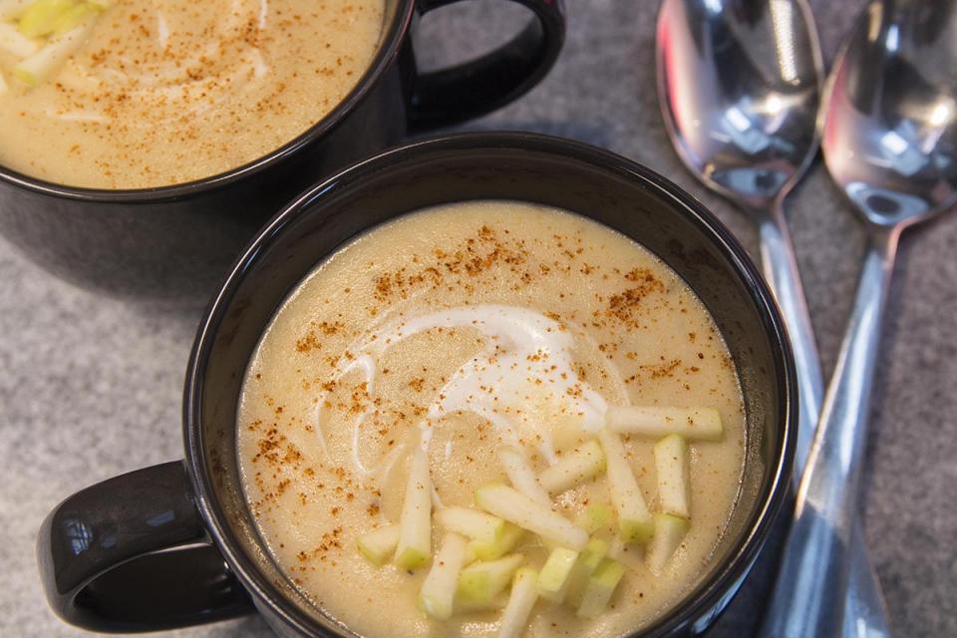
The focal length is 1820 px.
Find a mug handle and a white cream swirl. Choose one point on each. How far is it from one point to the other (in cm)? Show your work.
Mug handle: pixel (135, 556), depth ≈ 34.7 cm
White cream swirl: pixel (491, 376), depth ≈ 37.1 cm
Gap across the image ≈ 7.6 cm
Depth gap = 37.1 - 34.7 = 2.4 cm
Straight-line distance = √(gap across the image² + depth gap²) = √(7.6² + 2.4²) = 8.0 cm
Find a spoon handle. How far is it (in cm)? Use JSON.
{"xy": [795, 322], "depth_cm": 43.0}
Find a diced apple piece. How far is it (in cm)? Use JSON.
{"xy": [416, 515], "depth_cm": 35.1}
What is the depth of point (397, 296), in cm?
38.3
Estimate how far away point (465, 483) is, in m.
0.359
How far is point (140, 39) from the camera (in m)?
0.424
